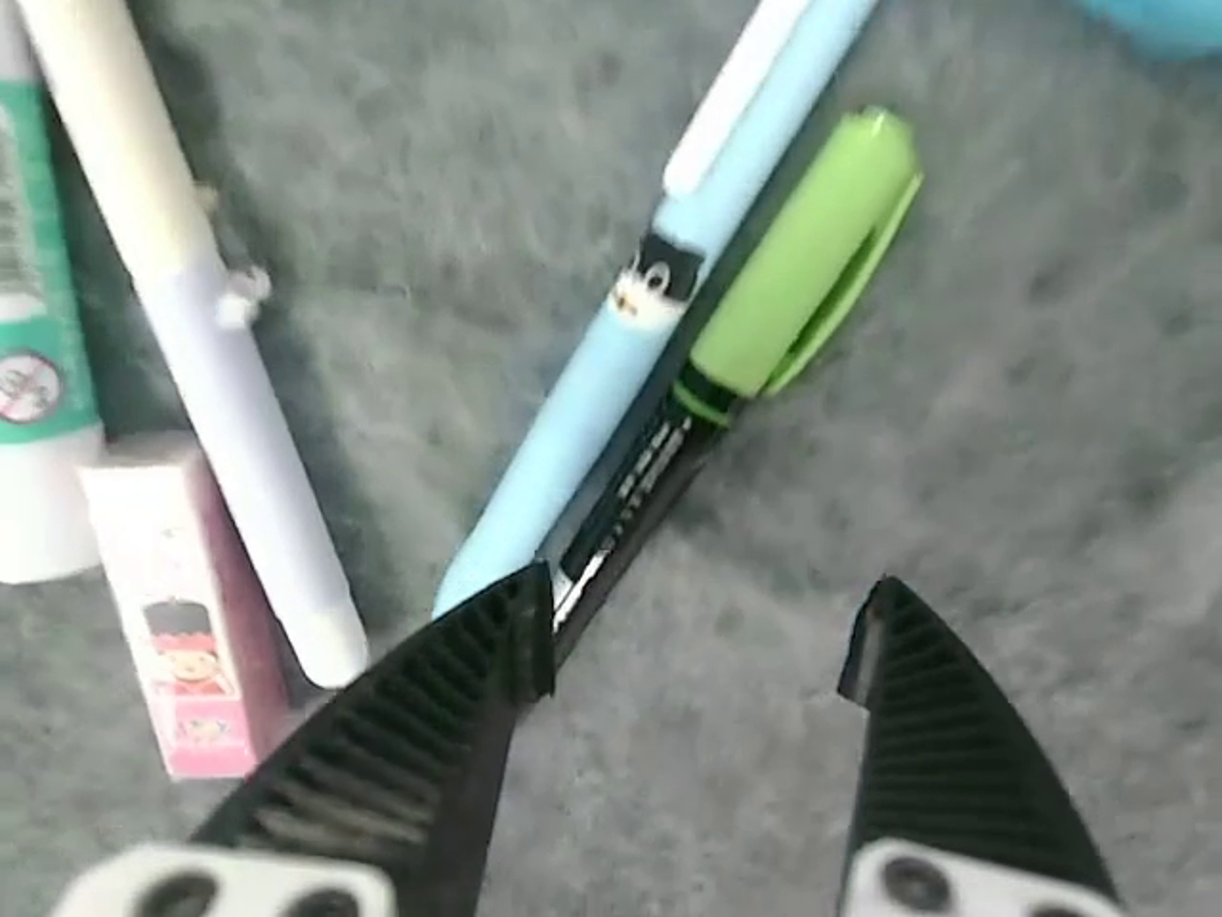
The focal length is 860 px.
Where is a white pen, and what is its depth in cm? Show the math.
Location: (197, 304)
Edge pixels: (163, 350), (252, 312)
Span in the image = √((252 − 163)² + (350 − 312)²) = 97 px
Physical span ≈ 1.3 cm
Depth = focal length × physical span ÷ span in the image = 860 × 1.3 ÷ 97 = 11.5 cm
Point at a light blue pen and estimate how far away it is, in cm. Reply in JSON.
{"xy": [795, 42], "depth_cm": 11.1}
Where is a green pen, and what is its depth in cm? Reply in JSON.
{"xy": [799, 285], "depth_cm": 11.6}
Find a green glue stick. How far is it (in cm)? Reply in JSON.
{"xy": [48, 411], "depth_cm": 12.1}
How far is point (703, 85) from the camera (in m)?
0.116
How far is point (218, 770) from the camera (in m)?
0.145
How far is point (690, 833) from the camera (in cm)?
16.7
